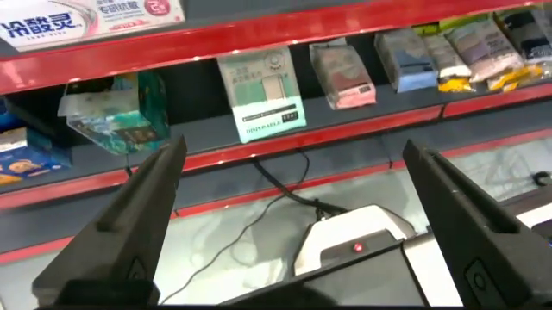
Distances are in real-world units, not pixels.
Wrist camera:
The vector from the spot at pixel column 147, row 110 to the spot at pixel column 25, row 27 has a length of 287 millimetres.
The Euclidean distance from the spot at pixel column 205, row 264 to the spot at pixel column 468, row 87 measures 1071 millimetres.
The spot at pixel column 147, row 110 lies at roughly 559 millimetres from the camera.
